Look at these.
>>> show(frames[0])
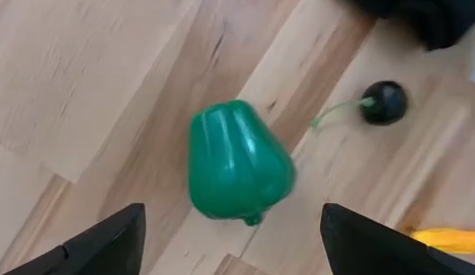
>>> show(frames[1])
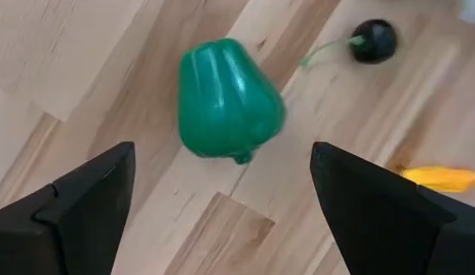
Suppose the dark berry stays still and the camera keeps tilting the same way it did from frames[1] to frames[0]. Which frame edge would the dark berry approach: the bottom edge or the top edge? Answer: The bottom edge
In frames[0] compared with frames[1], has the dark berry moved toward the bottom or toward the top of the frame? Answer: Toward the bottom
